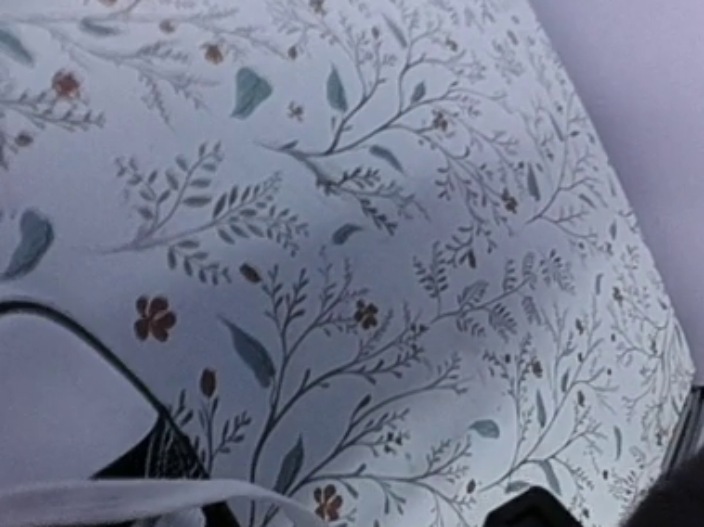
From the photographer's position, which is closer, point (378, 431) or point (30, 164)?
point (30, 164)

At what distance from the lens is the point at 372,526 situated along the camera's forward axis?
0.242 meters

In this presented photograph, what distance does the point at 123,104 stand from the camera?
23.0 centimetres

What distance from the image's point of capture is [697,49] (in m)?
0.563

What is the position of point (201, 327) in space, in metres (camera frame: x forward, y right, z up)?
(0.222, -0.054, -0.022)

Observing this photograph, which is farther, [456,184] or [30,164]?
[456,184]

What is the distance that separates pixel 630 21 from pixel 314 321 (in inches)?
21.20

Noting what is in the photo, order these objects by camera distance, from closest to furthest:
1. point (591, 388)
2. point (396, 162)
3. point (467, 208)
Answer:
point (396, 162), point (467, 208), point (591, 388)

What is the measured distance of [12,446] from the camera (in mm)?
127

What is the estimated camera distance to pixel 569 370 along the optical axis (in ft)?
1.314

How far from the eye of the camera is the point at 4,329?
13.5 centimetres

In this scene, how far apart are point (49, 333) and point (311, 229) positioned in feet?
0.489

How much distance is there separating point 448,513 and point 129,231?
7.35 inches

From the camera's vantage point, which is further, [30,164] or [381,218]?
[381,218]

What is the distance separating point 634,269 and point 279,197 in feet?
1.365

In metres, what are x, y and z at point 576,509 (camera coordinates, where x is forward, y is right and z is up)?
(0.351, 0.137, -0.151)

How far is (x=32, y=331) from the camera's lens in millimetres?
140

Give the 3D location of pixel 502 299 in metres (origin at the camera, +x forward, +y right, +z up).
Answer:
(0.370, 0.090, -0.021)

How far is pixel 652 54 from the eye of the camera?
59.3 cm

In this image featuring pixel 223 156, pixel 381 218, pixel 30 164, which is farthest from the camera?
pixel 381 218

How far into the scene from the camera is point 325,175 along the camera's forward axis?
0.298 m

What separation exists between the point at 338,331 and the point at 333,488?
0.221 feet
